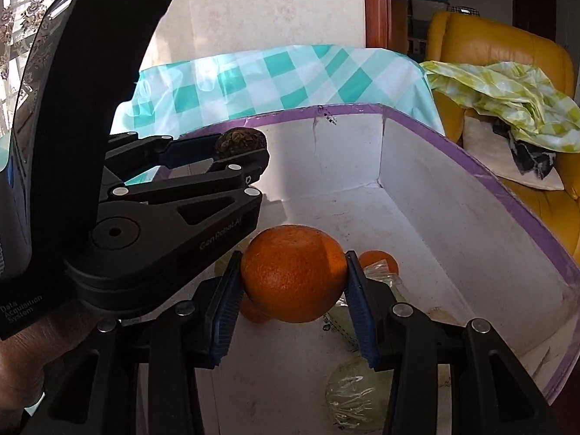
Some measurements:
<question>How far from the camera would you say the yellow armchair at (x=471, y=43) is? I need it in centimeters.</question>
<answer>89.2 centimeters</answer>
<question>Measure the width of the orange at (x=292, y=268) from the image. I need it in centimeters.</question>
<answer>4.1 centimeters</answer>
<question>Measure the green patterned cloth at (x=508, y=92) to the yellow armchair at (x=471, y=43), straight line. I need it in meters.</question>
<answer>0.379 meters</answer>
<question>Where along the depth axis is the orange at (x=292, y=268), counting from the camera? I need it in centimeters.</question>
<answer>9.5 centimeters</answer>
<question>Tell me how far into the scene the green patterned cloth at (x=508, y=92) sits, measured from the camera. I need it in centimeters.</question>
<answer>69.4 centimeters</answer>
